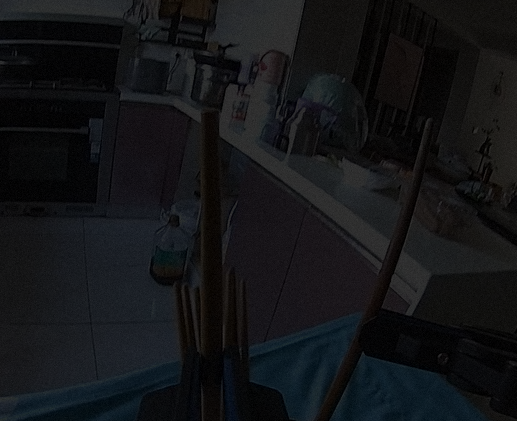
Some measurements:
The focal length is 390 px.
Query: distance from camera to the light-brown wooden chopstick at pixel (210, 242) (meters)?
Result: ~0.11 m
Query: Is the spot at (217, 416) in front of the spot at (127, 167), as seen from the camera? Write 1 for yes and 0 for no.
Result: 1
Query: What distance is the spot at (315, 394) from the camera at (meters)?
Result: ~0.41 m
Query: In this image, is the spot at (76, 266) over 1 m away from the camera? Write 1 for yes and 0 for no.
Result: 1
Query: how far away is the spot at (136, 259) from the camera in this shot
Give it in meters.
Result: ~1.95 m
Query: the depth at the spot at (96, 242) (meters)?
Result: ~2.01 m
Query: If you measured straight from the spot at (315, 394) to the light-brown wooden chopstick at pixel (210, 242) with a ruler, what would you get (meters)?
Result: ~0.37 m
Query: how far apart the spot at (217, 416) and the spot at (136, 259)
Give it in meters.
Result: ~1.96 m
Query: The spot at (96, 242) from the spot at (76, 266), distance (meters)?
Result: ~0.28 m
